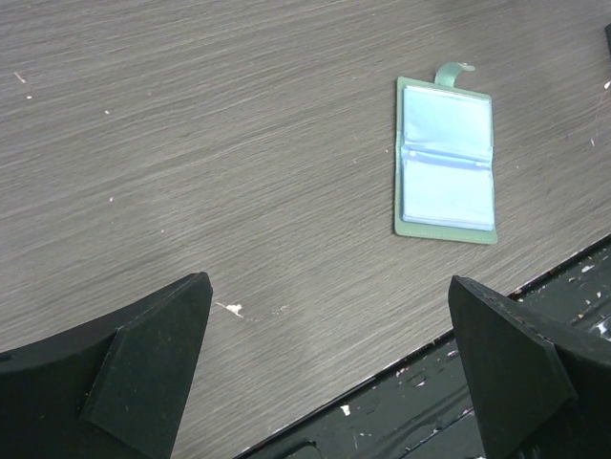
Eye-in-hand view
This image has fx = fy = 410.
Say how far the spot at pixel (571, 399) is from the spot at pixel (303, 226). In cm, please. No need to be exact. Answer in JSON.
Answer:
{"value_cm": 29}
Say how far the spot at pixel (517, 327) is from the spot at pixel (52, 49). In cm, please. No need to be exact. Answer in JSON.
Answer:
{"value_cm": 40}
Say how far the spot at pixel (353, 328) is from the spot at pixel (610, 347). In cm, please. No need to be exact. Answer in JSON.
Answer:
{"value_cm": 27}
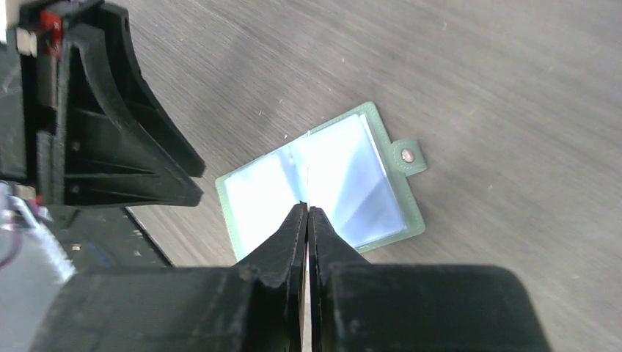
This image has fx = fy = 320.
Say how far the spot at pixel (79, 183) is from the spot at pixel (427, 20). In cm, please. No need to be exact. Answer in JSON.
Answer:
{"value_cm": 26}
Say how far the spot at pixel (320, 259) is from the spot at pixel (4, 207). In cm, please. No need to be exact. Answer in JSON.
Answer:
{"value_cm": 55}
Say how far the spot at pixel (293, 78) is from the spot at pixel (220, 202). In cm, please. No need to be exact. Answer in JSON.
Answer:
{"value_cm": 13}
